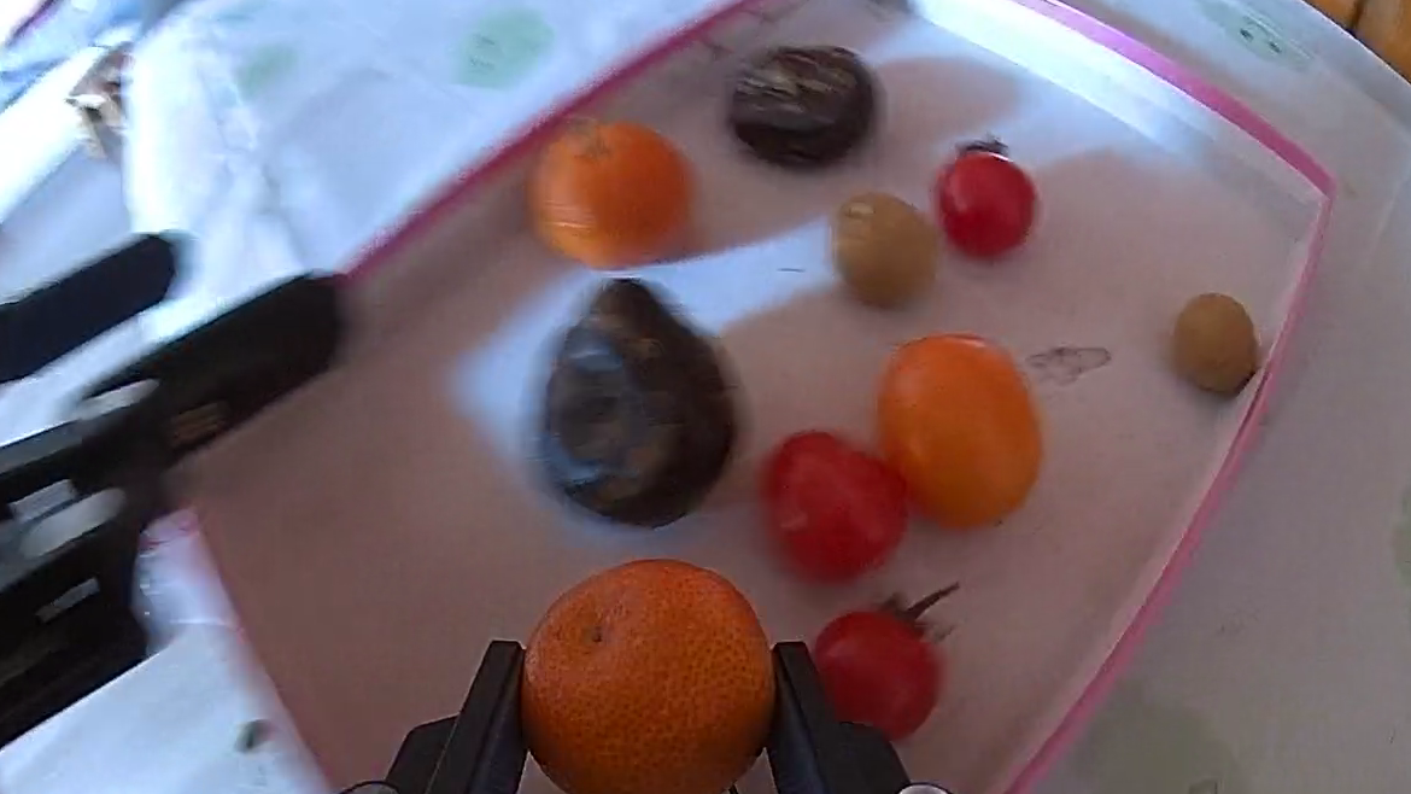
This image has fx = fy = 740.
Tell me whether the small red tomato seen at (838,506) needs to go down or up in the image to reach the tangerine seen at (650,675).
Down.

Does the small red tomato seen at (838,506) measure under 7 cm across? (yes/no)
Yes.

Seen from the wrist camera, is moving the tray seen at (382,533) toward the small red tomato seen at (838,506) a move to the right or to the left?
Right.

If the robot picked up the tray seen at (382,533), which horizontal direction would it need to carry it to reach the tangerine?
Right.

In camera depth, does carrying the tangerine to the tray seen at (382,533) take it farther from the lens or closer to the lens?
Farther.

i need to know: does the tangerine go farther from the camera or closer to the camera when it's moved to the small red tomato seen at (838,506)?
Farther.

